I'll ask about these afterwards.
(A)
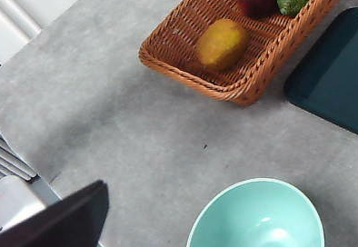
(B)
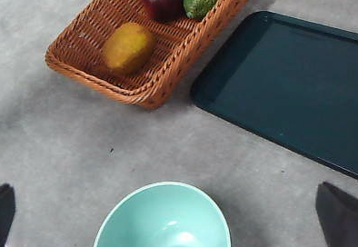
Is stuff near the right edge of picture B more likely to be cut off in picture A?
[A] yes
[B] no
[A] yes

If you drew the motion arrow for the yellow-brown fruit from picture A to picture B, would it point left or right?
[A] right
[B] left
[B] left

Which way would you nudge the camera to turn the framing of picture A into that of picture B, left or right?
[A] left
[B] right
[B] right

